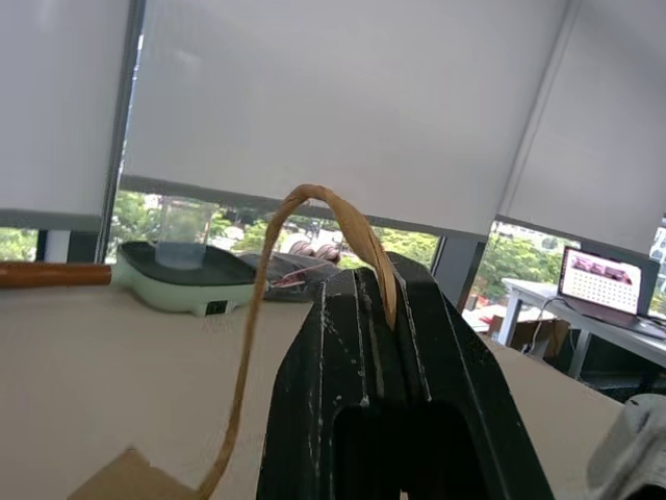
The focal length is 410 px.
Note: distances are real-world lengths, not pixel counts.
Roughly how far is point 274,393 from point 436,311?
30 mm

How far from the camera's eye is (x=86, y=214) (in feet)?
2.237

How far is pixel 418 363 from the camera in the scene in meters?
0.061

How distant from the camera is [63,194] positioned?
65.5cm

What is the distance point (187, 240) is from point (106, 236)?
0.717ft

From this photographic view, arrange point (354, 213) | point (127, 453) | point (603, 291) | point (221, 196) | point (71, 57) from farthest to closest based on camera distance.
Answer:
point (603, 291), point (221, 196), point (71, 57), point (127, 453), point (354, 213)

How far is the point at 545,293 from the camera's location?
1.391 m

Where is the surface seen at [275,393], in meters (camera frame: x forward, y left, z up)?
(0.064, 0.009, -0.022)

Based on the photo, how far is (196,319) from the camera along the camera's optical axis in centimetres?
50.4

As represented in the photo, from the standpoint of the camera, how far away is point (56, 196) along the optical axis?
64.9 cm

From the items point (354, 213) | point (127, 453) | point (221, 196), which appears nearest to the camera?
point (354, 213)

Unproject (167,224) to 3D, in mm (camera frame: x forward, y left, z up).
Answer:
(569, 229, 37)

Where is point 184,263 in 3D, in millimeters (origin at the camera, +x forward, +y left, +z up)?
(576, 207, -17)

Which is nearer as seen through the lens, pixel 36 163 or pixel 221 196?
pixel 36 163

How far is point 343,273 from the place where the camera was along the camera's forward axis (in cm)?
8.1

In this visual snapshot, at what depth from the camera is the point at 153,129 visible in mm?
739

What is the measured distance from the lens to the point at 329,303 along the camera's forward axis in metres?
0.071

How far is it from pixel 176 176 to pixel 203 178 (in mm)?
53

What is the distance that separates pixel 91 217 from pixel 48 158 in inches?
4.20

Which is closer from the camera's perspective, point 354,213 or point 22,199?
point 354,213

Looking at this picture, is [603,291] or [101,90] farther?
[603,291]

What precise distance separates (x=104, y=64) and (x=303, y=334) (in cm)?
74.3

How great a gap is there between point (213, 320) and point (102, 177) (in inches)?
14.46
